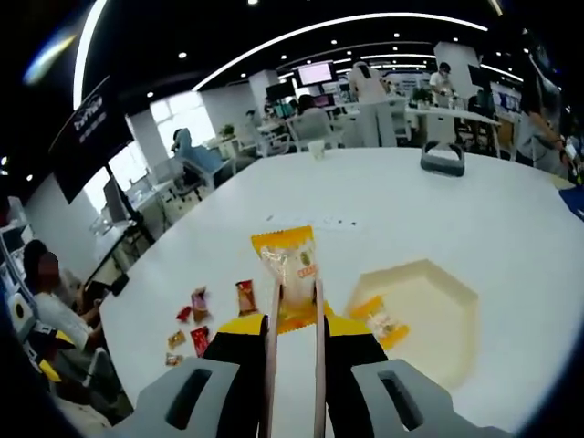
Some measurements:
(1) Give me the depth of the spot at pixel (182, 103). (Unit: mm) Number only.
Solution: 3758
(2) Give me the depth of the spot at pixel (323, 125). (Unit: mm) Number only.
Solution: 1855
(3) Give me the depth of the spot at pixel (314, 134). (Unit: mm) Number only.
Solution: 1966
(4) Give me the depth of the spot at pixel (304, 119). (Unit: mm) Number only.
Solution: 1883
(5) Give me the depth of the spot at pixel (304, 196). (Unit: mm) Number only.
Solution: 579
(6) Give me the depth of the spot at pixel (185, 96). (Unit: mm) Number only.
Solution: 3741
